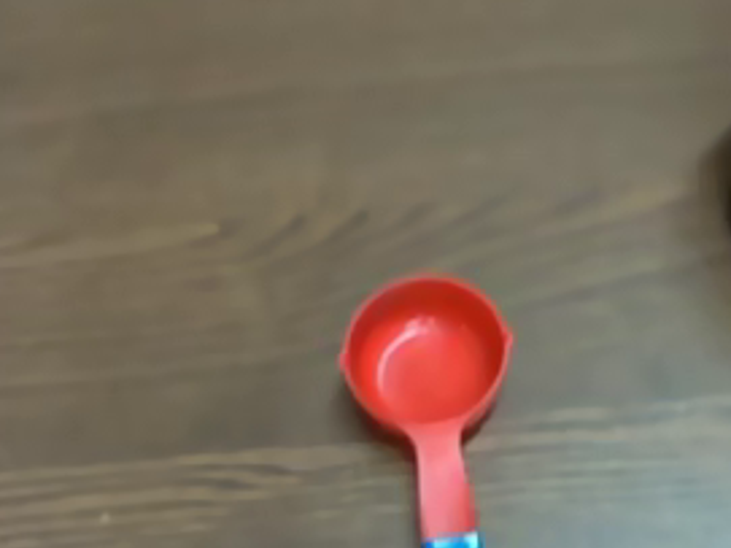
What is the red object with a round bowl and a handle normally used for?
Scooping or measuring ingredients
what is distance of point (230, 487) to the camera
Answer in mm. Number only.
352
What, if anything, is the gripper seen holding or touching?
Nothing that can be seen
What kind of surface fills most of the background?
It is a brown surface with a wood-grain pattern.
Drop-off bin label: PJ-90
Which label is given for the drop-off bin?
PJ-90
